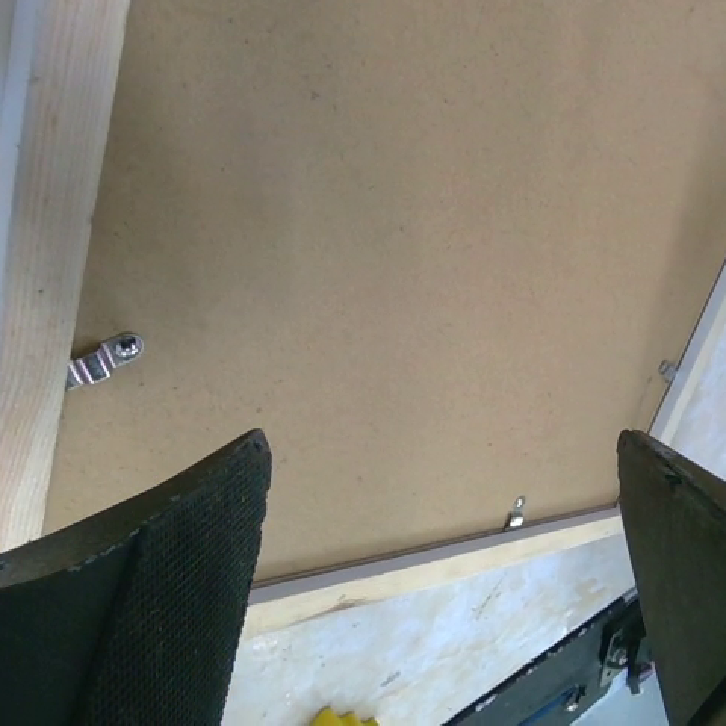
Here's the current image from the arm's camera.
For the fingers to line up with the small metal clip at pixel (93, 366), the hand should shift 9.1 cm left.
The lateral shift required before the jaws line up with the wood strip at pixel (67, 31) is 7.9 cm left.
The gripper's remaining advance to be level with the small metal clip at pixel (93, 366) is 2.6 cm.
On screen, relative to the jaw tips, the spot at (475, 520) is lower.
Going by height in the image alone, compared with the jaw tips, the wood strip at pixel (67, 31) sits higher.
